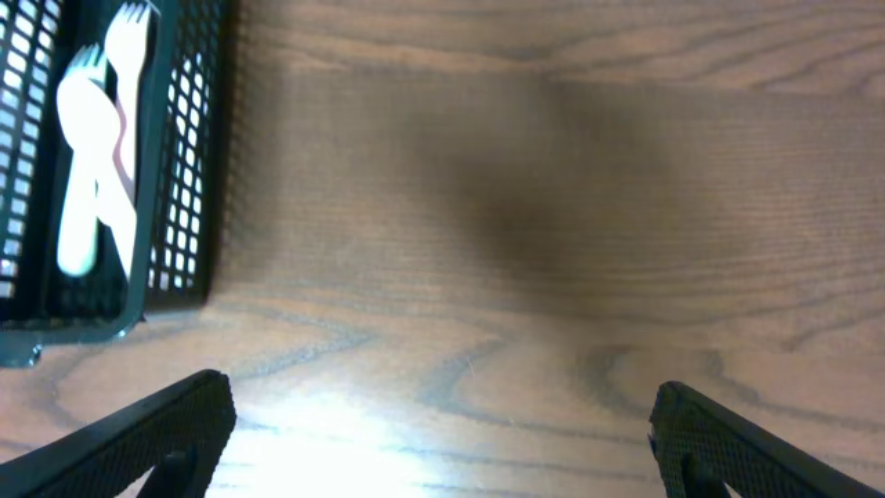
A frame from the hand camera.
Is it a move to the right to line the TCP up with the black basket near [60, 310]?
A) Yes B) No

B) No

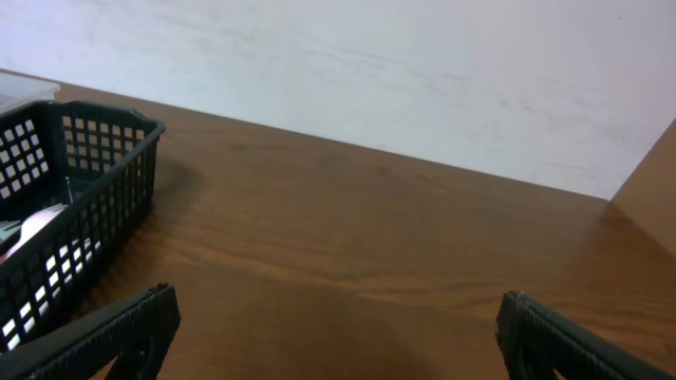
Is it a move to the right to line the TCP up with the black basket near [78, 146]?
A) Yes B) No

B) No

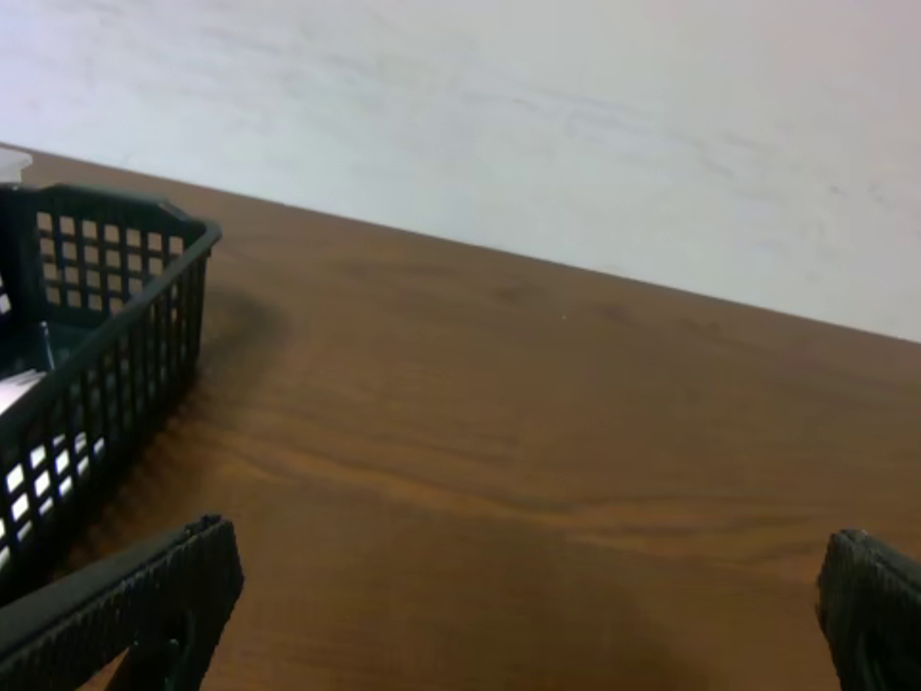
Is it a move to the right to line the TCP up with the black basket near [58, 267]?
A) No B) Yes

A) No

